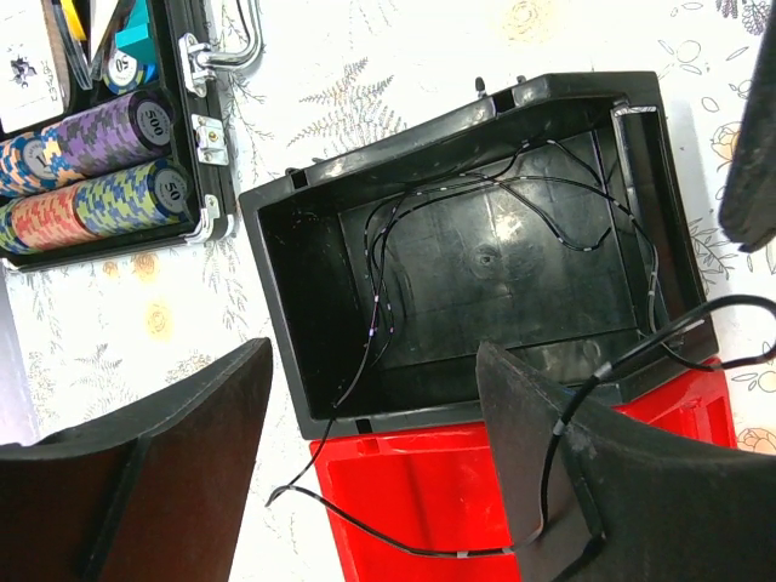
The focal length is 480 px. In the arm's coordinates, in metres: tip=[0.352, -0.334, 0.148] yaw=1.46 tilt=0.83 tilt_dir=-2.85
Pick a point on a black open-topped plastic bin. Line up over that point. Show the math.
Black open-topped plastic bin: at (478, 272)
Spot straight below the gripper: (464, 301)
Gap right in the picture ≈ 0.007 m
Gap up in the picture ≈ 0.016 m
Picture right, in the arm's axes = (cos(yaw), sin(yaw)) = (cos(1.46), sin(1.46)) = (0.111, 0.994)
Picture up, in the arm's axes = (-sin(yaw), cos(yaw)) = (-0.994, 0.111)
Move = gap right * picture right + gap up * picture up = 0.007 * (0.111, 0.994) + 0.016 * (-0.994, 0.111) = (-0.015, 0.009) m
Target = tip + move = (0.352, -0.334) + (-0.015, 0.009) = (0.337, -0.325) m
Length of the move = sqrt((-0.015)^2 + 0.009^2) = 0.017 m
Lined up before the move (within 0.02 m)? 0.017 < 0.02, so yes
